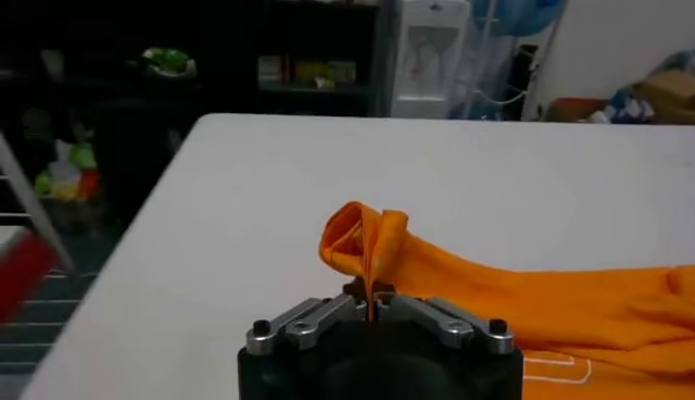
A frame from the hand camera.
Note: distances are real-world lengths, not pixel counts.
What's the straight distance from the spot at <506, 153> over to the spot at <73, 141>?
1.96 m
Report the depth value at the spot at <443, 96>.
1.71 m
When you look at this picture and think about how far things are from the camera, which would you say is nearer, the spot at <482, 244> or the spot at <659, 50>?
The spot at <482, 244>
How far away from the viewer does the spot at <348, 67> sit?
1.82 m
